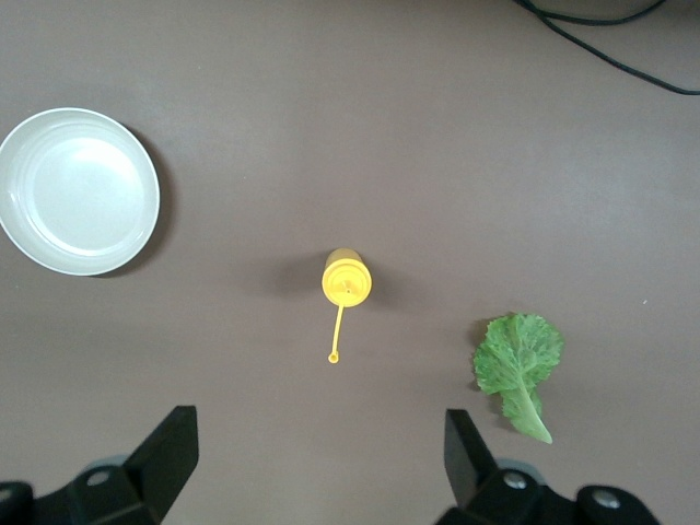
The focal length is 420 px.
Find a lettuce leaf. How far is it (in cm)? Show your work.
Pixel: (517, 356)
Edge pixels: (509, 421), (523, 314)
Size in the image = sqrt((523 - 509)**2 + (421 - 314)**2) = 108 px
Actual size ~ 14.3 cm
Distance from the camera = focal length * actual size / size in the image = 420 * 14.3 / 108 = 55.6 cm
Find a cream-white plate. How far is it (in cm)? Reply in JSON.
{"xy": [77, 190], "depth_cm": 52.4}
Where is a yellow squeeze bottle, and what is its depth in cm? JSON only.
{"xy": [347, 276], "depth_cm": 39.8}
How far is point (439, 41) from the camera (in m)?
0.517
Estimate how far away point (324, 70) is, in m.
0.518
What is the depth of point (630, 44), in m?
0.522
